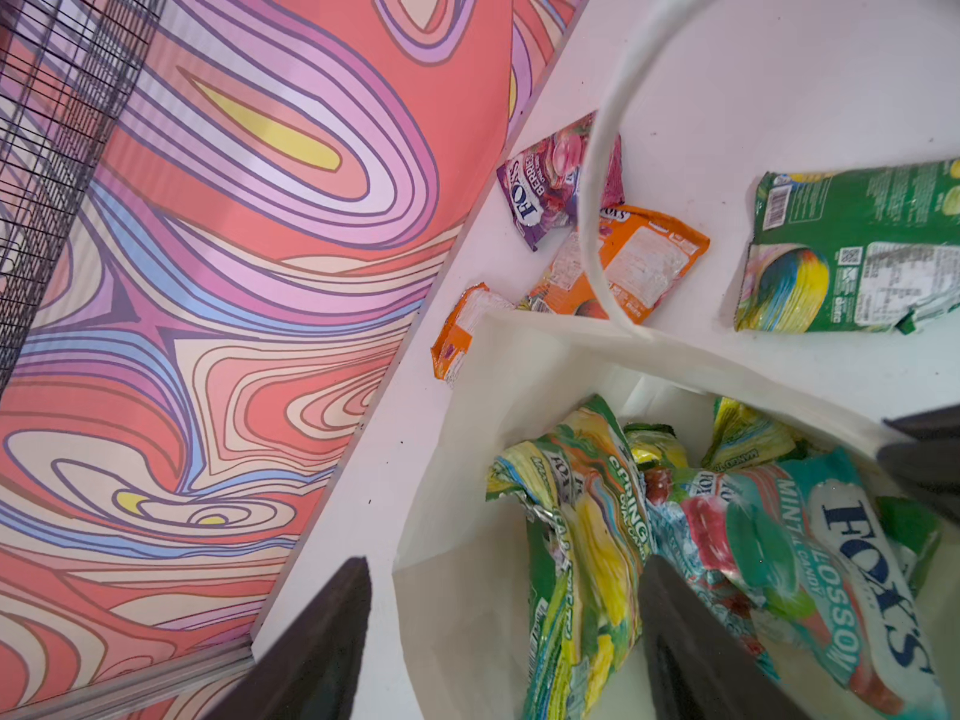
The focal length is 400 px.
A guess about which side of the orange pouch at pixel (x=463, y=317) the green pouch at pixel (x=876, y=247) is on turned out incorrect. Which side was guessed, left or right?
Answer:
Left
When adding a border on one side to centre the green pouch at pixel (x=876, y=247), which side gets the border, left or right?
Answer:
Right
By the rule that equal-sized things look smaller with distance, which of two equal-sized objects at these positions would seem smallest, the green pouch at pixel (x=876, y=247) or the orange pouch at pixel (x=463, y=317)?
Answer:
The orange pouch
